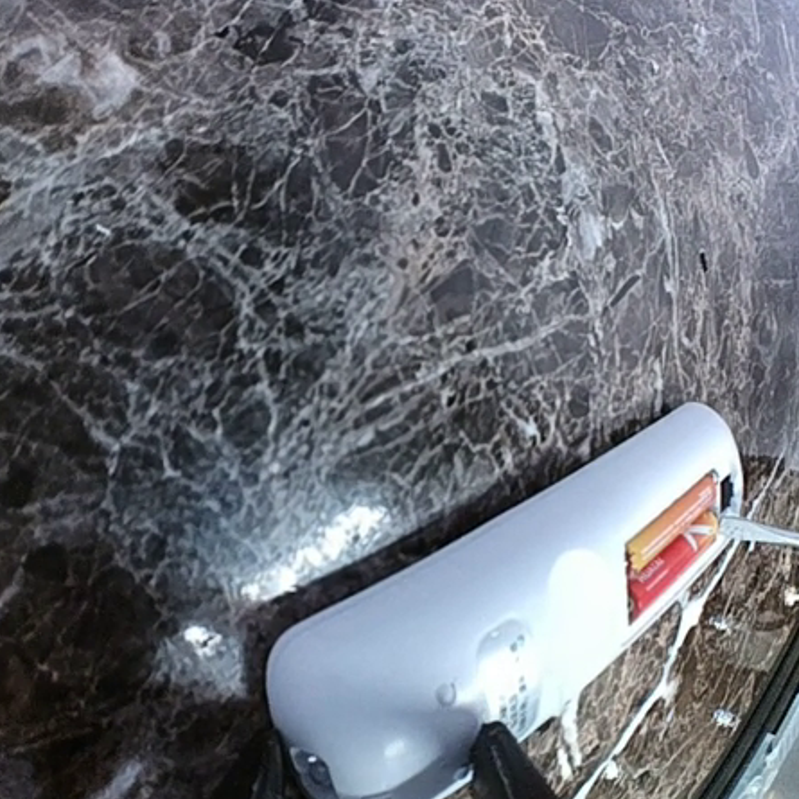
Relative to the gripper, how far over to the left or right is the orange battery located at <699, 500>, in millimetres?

79 mm right

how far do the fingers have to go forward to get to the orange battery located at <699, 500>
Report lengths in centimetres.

about 5.5 cm

